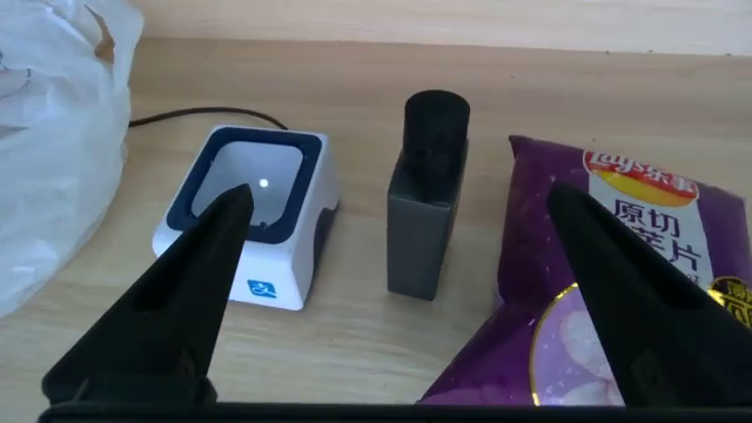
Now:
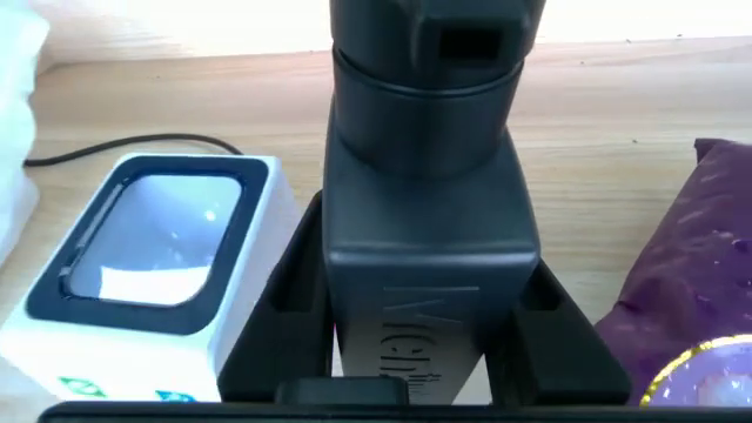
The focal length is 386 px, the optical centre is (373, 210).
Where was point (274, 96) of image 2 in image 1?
[309, 81]
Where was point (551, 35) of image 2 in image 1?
[544, 44]
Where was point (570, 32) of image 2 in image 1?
[560, 42]
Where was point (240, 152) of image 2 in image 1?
[284, 126]
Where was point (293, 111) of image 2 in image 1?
[325, 94]
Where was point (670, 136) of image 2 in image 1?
[625, 137]
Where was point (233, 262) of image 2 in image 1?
[299, 203]
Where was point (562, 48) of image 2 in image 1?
[552, 55]
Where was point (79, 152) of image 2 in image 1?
[153, 117]
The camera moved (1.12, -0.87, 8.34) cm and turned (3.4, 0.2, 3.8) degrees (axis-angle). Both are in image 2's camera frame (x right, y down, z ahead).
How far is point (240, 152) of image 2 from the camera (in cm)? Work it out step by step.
In image 1: (284, 126)
Lens distortion: small
Without the rotation = (284, 126) rotated by (-3.4, -0.2, -3.8) degrees = (279, 156)
Parallax in x = 279 − 240 = 39 px
Pixels from centre = 279 − 373 = -94 px
Depth = (focal length × move right − pixels from centre × move ahead) / parallax = (386 × 1.12 − (-94) × 8.34) / 39 = (432.32 − (-783.96)) / 39 = 1216.28 / 39 = 31.2 cm
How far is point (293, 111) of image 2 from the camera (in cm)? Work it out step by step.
In image 1: (325, 94)
Lens distortion: small
Without the rotation = (325, 94) rotated by (-3.4, -0.2, -3.8) degrees = (318, 122)
Parallax in x = 318 − 293 = 25 px
Pixels from centre = 318 − 373 = -55 px
Depth = (focal length × move right − pixels from centre × move ahead) / parallax = (386 × 1.12 − (-55) × 8.34) / 25 = (432.32 − (-458.7)) / 25 = 891.02 / 25 = 35.6 cm
